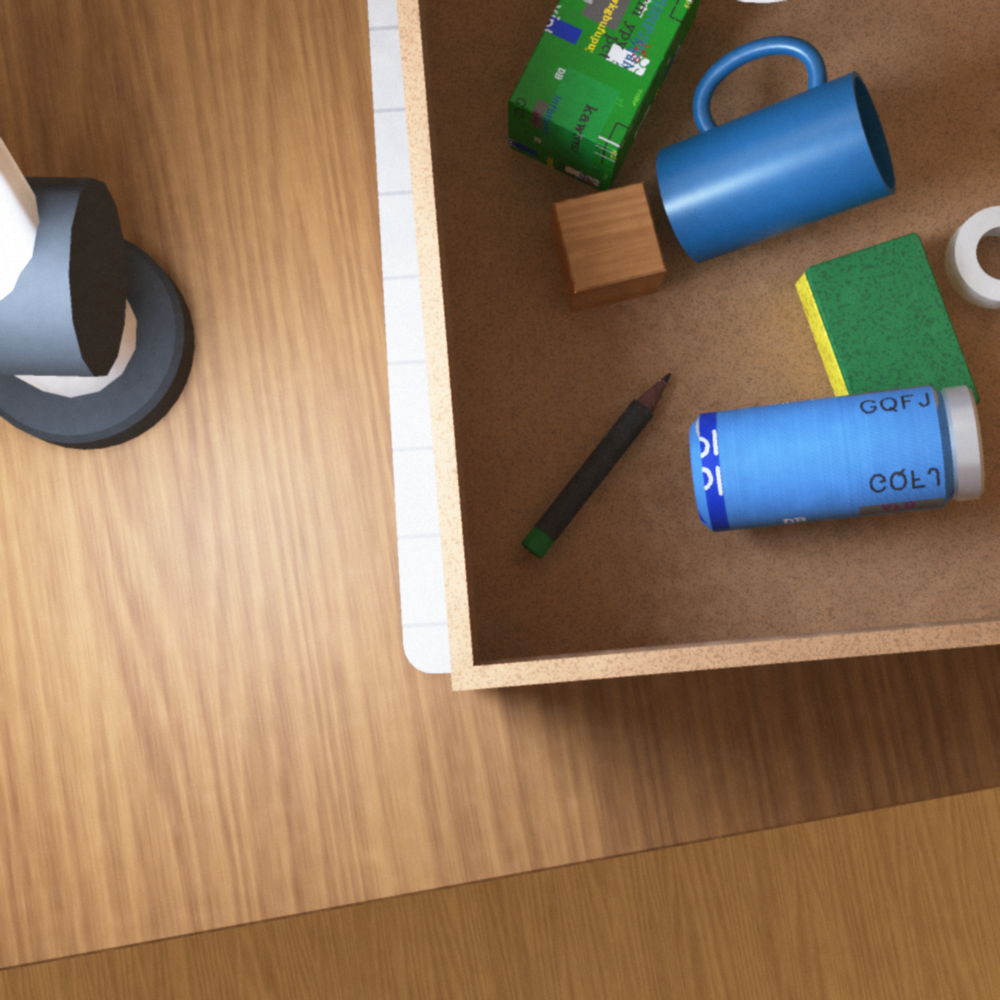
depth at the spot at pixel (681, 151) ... 76.8 centimeters.
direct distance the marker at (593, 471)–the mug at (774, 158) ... 19.7 centimeters.
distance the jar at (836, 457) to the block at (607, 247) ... 17.2 centimeters.
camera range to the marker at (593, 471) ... 79.7 centimeters.
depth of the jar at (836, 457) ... 72.2 centimeters.
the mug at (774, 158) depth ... 73.7 centimeters.
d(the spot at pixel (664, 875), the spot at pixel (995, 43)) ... 93.8 centimeters.
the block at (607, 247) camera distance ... 77.2 centimeters.
